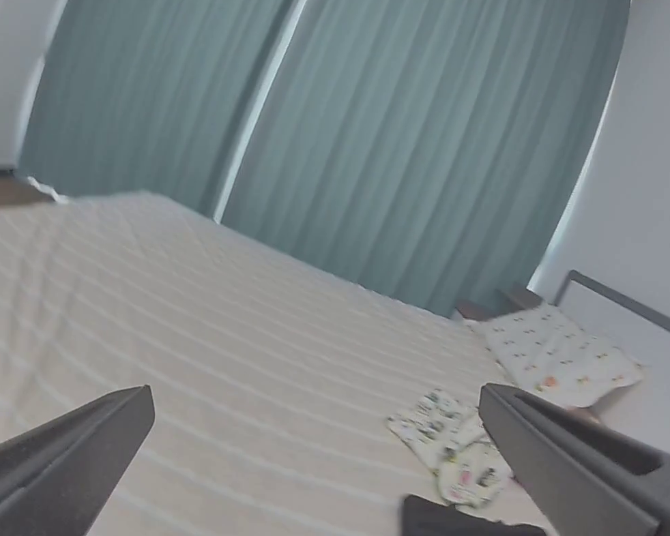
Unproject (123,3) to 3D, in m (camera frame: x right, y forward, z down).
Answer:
(-1.261, 1.534, -1.555)

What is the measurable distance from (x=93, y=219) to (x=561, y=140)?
2241 millimetres

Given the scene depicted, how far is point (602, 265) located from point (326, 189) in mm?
1400

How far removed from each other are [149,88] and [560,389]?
2369 millimetres

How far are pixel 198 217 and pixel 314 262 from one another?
689 mm

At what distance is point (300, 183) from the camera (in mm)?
1828

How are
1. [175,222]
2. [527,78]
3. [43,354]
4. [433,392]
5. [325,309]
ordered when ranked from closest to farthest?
[43,354]
[433,392]
[325,309]
[175,222]
[527,78]

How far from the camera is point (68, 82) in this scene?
5.476 ft

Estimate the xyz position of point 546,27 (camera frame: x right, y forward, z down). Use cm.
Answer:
(121.0, 152.6, -129.1)

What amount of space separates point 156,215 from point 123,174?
2.724 ft

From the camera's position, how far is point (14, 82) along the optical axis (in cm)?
150.2

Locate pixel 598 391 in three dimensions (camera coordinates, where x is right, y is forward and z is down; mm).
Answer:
(853, 989, 423)

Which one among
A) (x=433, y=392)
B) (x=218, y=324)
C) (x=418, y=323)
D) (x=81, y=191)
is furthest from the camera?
(x=81, y=191)

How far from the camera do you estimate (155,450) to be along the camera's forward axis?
445 millimetres

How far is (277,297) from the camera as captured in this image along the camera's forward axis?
1.116 m

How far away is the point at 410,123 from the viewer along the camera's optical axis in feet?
5.634

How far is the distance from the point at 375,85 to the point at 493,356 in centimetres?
140.3

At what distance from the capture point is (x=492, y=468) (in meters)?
0.607

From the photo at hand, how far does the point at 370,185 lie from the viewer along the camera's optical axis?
1.816 metres

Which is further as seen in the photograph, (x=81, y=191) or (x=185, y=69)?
(x=81, y=191)

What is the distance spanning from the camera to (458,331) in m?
1.537

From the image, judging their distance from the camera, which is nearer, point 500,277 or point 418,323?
point 418,323
